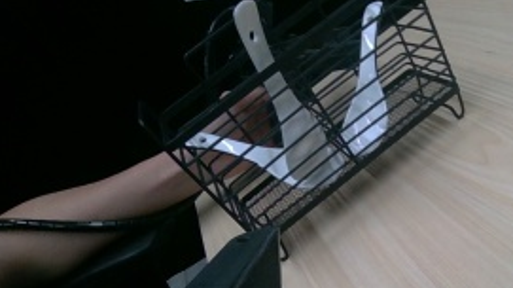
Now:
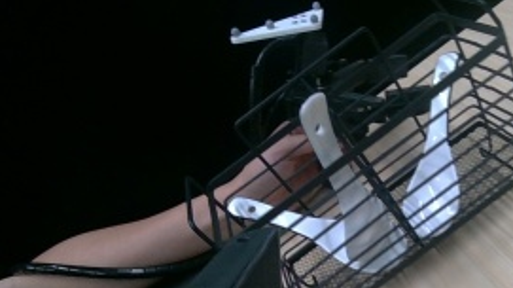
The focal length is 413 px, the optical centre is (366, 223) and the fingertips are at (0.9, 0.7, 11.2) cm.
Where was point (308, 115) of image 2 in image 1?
[241, 19]
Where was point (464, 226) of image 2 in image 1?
[394, 148]
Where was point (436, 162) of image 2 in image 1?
[369, 97]
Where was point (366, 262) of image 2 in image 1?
[302, 177]
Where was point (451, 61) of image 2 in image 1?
[377, 8]
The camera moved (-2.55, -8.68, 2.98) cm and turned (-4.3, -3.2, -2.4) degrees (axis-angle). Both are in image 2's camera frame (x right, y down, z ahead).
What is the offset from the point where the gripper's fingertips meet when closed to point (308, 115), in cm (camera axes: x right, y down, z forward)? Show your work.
Same point in image 1: (241, 19)
Lens distortion: small
Corrected for the turn = (241, 19) rotated by (4.3, 3.2, 2.4) degrees = (271, -22)
Parallax in y = -22 − 115 = -137 px
Pixels from centre = -22 − 223 = -245 px
Depth = (focal length × move down − pixels from centre × move ahead) ÷ parallax = (413 × (-8.68) − (-245) × 2.98) ÷ (-137) = (-3584.84 − (-730.1)) ÷ (-137) = -2854.74 ÷ (-137) = 20.8 cm
Right of the camera = (x − centre x) × depth ÷ focal length = (308 − 366) × 20.8 ÷ 413 = -2.9 cm
Down from the camera = (y − centre y) × depth ÷ focal length = (115 − 223) × 20.8 ÷ 413 = -5.4 cm
Offset = (right, down, depth) − fingertips = (-2.9, -5.4, 20.8) − (0.9, 0.7, 11.2) = (-3.8, -6.1, 9.6) cm
Would closing now pinch that exact spot? no
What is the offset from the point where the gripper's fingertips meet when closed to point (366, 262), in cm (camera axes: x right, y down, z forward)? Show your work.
Same point in image 1: (302, 177)
Lens distortion: small
Corrected for the turn = (302, 177) rotated by (4.3, 3.2, 2.4) degrees = (327, 144)
Parallax in y = 144 − 262 = -118 px
Pixels from centre = 144 − 223 = -79 px
Depth = (focal length × move down − pixels from centre × move ahead) ÷ parallax = (413 × (-8.68) − (-79) × 2.98) ÷ (-118) = (-3584.84 − (-235.42)) ÷ (-118) = -3349.42 ÷ (-118) = 28.4 cm
Right of the camera = (x − centre x) × depth ÷ focal length = (366 − 366) × 28.4 ÷ 413 = 0.0 cm
Down from the camera = (y − centre y) × depth ÷ focal length = (262 − 223) × 28.4 ÷ 413 = 2.7 cm
Offset = (right, down, depth) − fingertips = (0.0, 2.7, 28.4) − (0.9, 0.7, 11.2) = (-0.9, 2.0, 17.2) cm
Would closing now pinch that exact spot? no
